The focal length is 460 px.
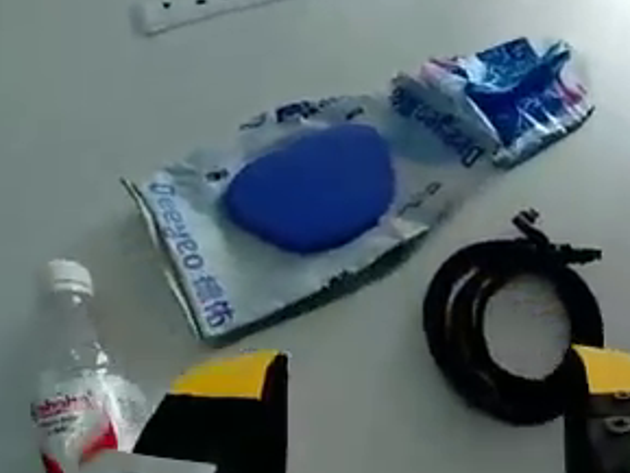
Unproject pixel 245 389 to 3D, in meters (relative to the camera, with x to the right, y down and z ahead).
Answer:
(-0.017, 0.034, 0.098)

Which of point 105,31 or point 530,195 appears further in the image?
point 105,31

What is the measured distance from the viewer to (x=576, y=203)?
28.9 centimetres

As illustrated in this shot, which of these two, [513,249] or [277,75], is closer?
[513,249]

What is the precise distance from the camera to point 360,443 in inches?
8.43

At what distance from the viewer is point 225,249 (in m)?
0.259

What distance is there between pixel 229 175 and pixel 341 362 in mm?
128

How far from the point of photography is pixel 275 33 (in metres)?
0.366

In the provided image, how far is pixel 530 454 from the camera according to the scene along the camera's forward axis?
207 millimetres

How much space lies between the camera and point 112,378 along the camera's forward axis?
18.2cm

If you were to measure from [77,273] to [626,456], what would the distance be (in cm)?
23.3

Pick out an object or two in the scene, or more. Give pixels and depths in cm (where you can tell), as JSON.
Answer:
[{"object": "round white table", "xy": [44, 114], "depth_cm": 31.0}, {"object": "blue cloth", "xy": [301, 197], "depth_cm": 27.2}, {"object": "blue tissue pack", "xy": [498, 96], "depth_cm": 30.4}, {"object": "coiled black cable", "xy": [502, 321]}]

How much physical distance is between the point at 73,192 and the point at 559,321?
31.8 centimetres

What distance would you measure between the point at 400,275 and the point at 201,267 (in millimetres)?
111

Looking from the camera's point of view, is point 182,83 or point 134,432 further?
point 182,83

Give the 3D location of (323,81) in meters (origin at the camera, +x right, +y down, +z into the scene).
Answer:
(0.004, -0.117, 0.339)

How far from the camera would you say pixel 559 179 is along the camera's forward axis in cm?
30.0

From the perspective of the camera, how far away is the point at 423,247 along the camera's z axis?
270 millimetres
